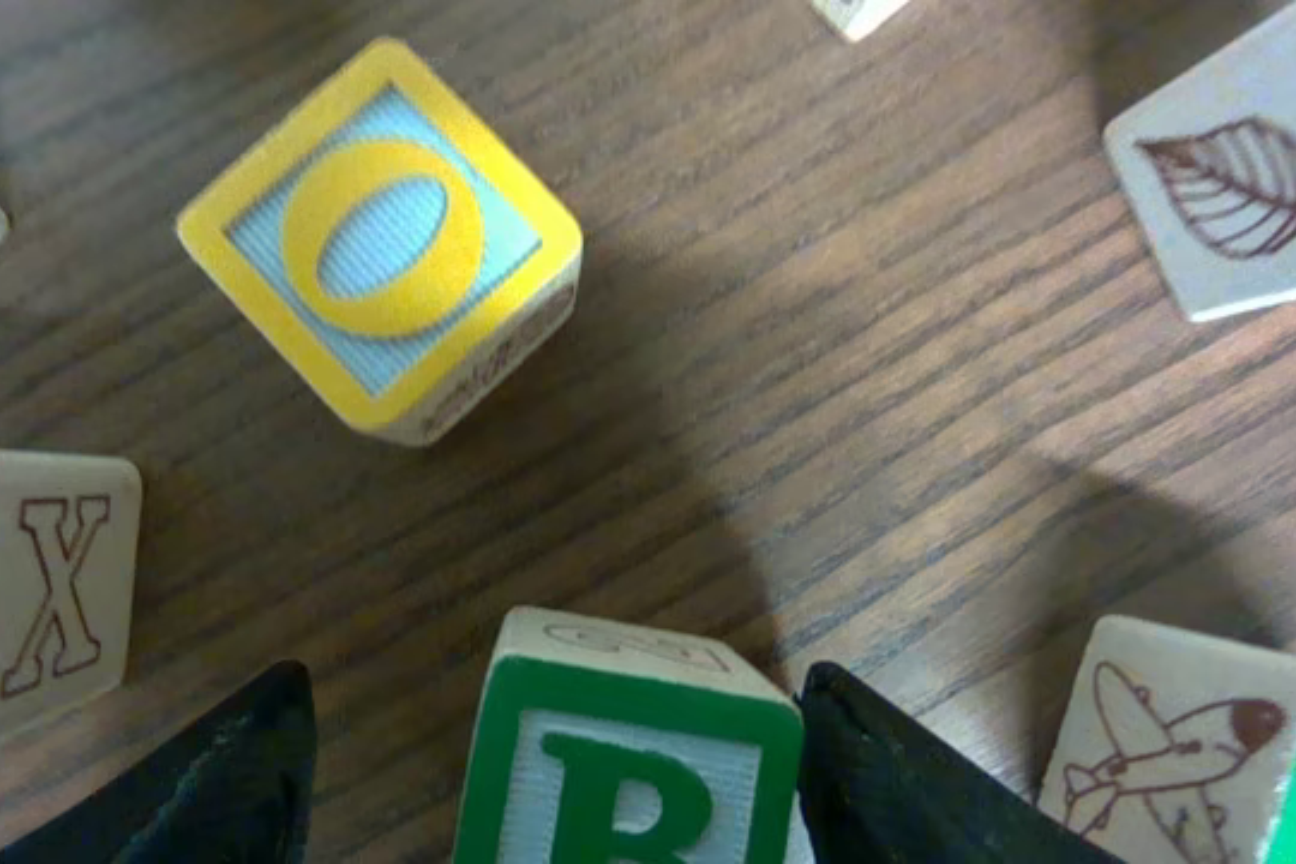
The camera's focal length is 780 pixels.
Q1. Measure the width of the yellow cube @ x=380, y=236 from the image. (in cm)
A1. approximately 3.5 centimetres

